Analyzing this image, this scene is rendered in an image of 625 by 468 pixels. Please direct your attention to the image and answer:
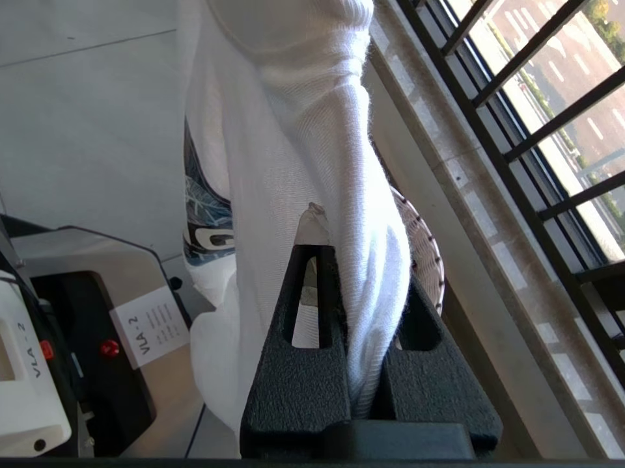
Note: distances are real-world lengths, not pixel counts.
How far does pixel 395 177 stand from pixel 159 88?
2.183 feet

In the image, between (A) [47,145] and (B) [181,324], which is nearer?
(B) [181,324]

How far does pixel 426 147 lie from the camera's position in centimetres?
92.5

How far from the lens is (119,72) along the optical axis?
110.5cm

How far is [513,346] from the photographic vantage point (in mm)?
890

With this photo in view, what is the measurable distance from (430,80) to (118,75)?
0.793 metres

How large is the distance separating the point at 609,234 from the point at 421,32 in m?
0.566

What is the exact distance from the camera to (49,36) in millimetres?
1097

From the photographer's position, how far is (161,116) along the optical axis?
3.570ft

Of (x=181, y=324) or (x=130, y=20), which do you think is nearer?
(x=181, y=324)

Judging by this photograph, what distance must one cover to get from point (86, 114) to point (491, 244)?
3.276 ft

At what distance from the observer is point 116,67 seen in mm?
1107

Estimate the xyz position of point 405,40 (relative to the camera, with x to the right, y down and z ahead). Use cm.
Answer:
(20.9, -43.6, 94.8)

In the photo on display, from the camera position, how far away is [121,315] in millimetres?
667

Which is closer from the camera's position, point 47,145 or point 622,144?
point 622,144

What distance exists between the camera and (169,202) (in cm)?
101.2

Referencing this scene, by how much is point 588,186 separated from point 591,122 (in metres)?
0.117

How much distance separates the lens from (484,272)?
2.920 ft

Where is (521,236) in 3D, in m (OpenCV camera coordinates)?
(0.421, 0.005, 0.850)

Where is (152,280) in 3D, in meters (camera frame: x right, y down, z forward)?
(-0.265, 0.077, 0.695)

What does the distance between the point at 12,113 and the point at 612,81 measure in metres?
1.245
